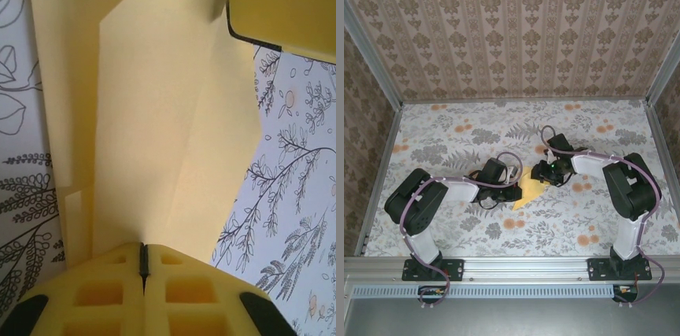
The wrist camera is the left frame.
In the plane perpendicular to the gripper's axis, the tool must move to align with the paper seen at (x=150, y=116) by 0 cm right and 4 cm up.
The along-axis distance from the fingertips to the paper seen at (x=150, y=116) works out to 2 cm.
